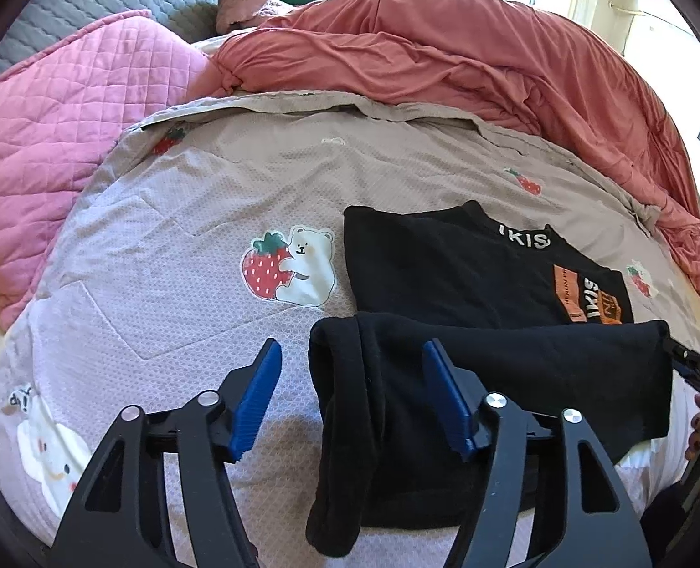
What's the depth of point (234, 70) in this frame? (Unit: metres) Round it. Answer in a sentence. Point (234, 70) appears at a camera distance of 0.45 metres.
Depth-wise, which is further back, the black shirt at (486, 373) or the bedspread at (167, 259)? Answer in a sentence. Looking at the black shirt at (486, 373) and the bedspread at (167, 259), the one further back is the bedspread.
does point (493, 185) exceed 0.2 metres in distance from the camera Yep
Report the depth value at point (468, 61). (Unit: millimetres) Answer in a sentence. In camera coordinates, point (468, 61) has a depth of 389 millimetres.
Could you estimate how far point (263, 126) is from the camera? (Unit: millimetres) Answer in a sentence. Along the camera's viewing axis, point (263, 126) is 358 millimetres out.
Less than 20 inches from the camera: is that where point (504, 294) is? Yep
